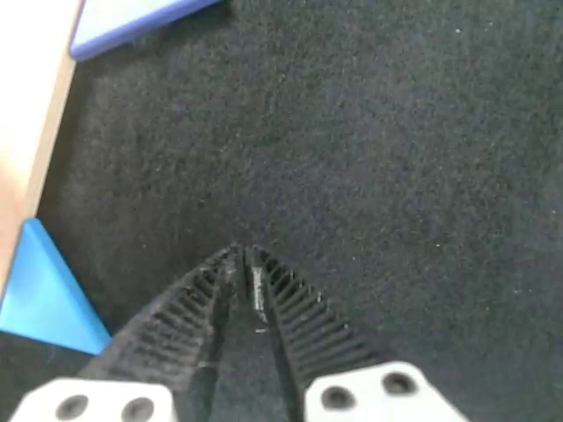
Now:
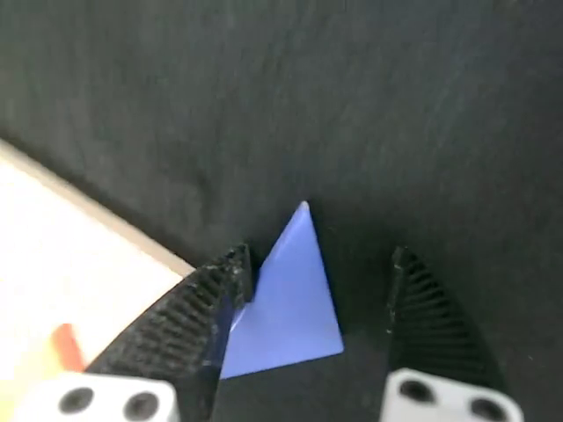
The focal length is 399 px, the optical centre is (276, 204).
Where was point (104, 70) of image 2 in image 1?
out of view
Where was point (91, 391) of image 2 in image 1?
on the gripper
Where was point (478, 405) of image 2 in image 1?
on the gripper
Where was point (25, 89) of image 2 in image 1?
out of view
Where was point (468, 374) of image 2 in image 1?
on the gripper
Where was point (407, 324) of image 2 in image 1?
on the gripper
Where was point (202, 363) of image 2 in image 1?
on the gripper
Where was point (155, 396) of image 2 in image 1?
on the gripper
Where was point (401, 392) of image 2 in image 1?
on the gripper
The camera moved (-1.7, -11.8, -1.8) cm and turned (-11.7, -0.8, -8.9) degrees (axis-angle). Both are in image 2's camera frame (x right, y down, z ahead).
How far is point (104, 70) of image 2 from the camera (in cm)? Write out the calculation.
Same point in image 1: out of view, so can't triangulate
Estimated depth ~ 10.6 cm
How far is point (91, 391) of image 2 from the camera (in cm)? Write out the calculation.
Same point in image 1: it moves with the camera, so can't triangulate
Estimated depth ~ 7.5 cm
